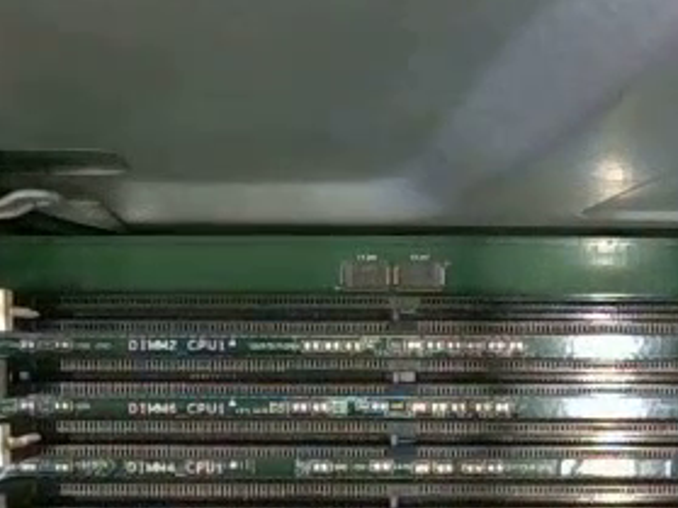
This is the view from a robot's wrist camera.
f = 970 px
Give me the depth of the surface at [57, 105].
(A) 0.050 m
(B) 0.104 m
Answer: (B) 0.104 m
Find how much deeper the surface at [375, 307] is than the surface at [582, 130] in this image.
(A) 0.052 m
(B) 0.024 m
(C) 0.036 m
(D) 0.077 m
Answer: (A) 0.052 m
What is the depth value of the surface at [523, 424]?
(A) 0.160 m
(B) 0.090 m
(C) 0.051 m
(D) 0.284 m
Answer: (A) 0.160 m
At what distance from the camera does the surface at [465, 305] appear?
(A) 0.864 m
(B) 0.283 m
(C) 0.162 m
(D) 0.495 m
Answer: (C) 0.162 m
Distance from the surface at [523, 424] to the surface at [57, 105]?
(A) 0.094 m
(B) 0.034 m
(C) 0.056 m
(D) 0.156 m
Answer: (A) 0.094 m
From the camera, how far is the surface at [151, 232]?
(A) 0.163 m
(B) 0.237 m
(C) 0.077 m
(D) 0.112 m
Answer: (A) 0.163 m
